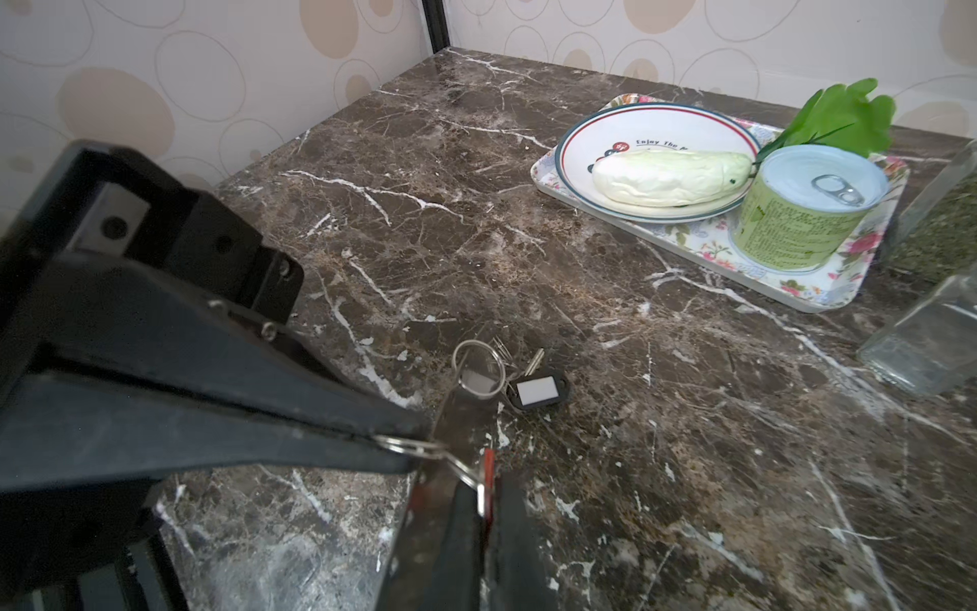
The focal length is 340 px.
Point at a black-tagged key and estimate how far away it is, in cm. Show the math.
Position in the image: (534, 391)
Endpoints: (507, 397), (568, 382)
Size in the image = sqrt((568 - 507)^2 + (397 - 382)^2) = 63 px
Actual size: about 4.7 cm
Distance = focal length * actual size / size in the image = 340 * 4.7 / 63 = 25.4 cm
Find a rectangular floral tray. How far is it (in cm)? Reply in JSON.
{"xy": [822, 289], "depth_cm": 26.8}
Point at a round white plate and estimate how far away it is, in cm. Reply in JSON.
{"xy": [653, 123], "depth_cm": 40.6}
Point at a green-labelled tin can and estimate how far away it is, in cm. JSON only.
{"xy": [815, 189], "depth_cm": 24.7}
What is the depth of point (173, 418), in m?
0.073
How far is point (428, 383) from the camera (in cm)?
27.2
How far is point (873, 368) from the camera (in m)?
0.229
